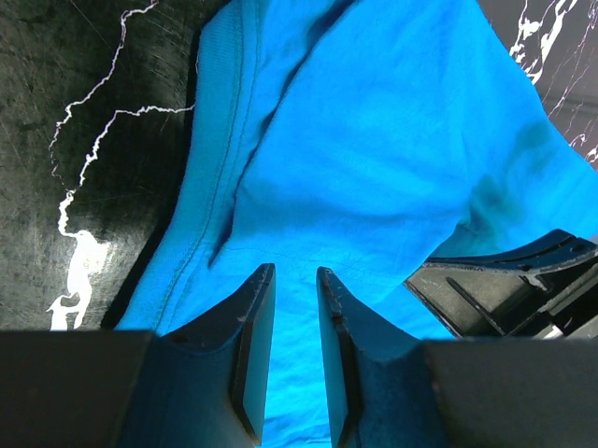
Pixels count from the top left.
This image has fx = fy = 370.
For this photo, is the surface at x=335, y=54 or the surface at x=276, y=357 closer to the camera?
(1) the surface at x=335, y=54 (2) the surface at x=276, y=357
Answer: (1) the surface at x=335, y=54
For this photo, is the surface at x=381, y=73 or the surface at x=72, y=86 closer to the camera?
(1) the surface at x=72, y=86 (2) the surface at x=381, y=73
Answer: (1) the surface at x=72, y=86
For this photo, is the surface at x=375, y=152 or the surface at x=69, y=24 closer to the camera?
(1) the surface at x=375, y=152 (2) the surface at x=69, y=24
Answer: (2) the surface at x=69, y=24
